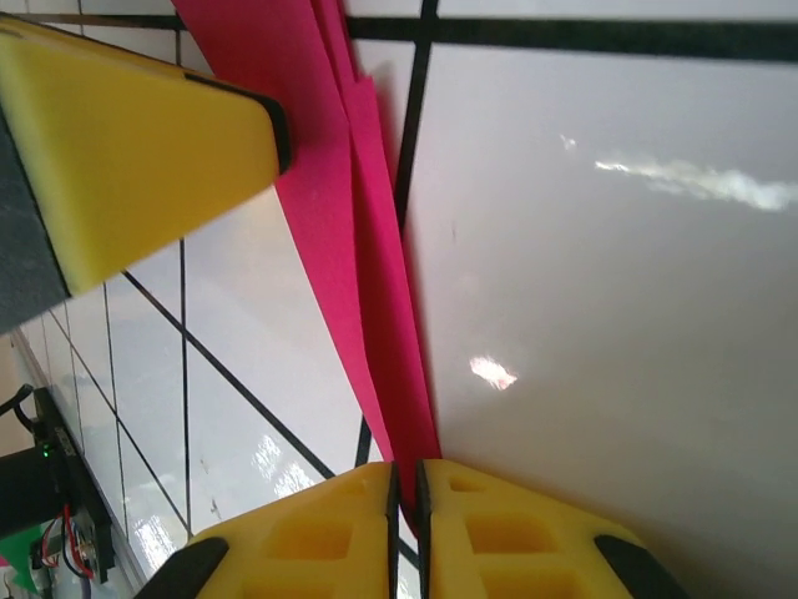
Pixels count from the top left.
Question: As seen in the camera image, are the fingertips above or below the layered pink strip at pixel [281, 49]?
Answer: In the camera image, the fingertips are below the layered pink strip at pixel [281, 49].

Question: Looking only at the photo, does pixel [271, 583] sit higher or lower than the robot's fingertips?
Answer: In the photo, pixel [271, 583] appears lower than the robot's fingertips.

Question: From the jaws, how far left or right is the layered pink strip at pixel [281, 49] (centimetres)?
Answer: Around 2.7 cm to the left.

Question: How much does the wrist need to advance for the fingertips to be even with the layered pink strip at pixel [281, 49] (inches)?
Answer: I'd say 1.8 in.

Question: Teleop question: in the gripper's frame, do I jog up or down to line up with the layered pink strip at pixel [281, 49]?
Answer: It's up in the gripper's frame.

